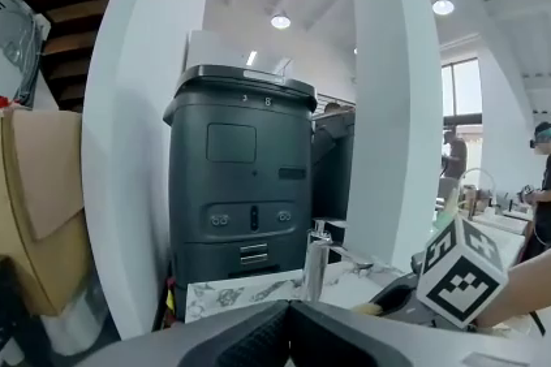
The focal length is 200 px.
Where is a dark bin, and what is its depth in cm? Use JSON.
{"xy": [241, 178], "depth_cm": 62.8}
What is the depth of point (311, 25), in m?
3.93
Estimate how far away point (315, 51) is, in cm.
456.1
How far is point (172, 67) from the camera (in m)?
0.94
